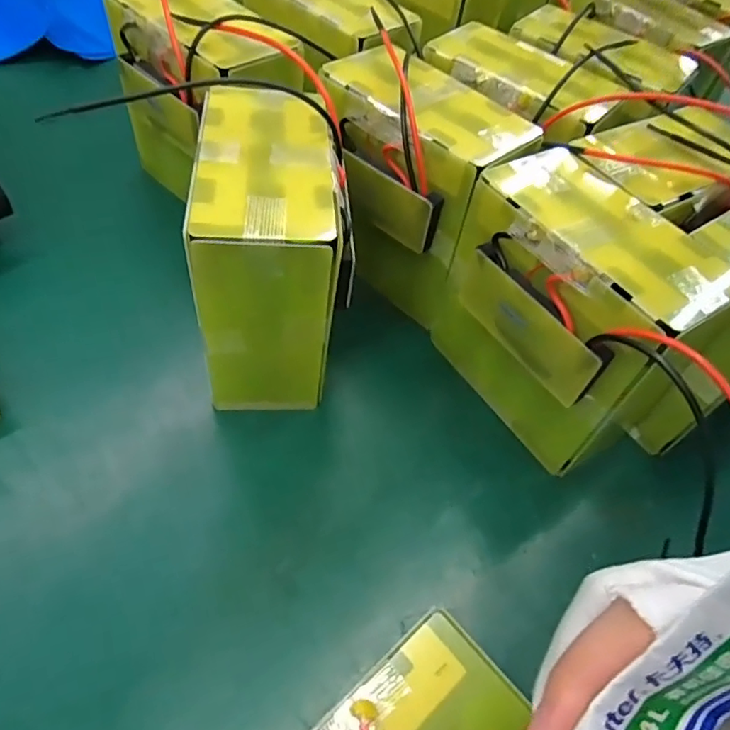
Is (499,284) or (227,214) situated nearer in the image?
(227,214)

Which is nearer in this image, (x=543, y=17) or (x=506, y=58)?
(x=506, y=58)

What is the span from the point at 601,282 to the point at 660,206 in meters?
0.086

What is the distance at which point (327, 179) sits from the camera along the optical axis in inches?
11.42

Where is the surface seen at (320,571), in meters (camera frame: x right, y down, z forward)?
(-0.025, 0.116, 0.312)

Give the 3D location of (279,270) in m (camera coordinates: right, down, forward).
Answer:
(-0.041, -0.046, 0.270)

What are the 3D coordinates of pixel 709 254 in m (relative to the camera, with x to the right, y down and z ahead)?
(0.182, -0.058, 0.294)

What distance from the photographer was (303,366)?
337mm

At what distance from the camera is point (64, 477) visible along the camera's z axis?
1.078ft

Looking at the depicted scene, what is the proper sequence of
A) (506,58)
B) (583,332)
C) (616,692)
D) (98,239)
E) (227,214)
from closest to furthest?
(616,692)
(227,214)
(583,332)
(506,58)
(98,239)

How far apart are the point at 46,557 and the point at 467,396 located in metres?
0.276

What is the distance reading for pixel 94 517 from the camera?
317 mm

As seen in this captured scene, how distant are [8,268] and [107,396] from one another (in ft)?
0.494

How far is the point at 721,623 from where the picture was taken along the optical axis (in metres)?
0.135

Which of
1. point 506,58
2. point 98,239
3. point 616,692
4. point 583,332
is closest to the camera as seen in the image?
point 616,692

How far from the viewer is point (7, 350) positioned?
376 millimetres

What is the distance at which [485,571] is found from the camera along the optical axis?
12.54 inches

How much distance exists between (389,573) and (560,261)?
0.193 metres

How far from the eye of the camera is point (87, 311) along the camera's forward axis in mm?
413

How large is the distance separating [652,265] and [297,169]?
0.189m

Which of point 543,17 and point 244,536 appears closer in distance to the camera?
point 244,536

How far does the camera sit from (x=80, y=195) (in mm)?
484

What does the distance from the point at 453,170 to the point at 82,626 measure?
320 millimetres
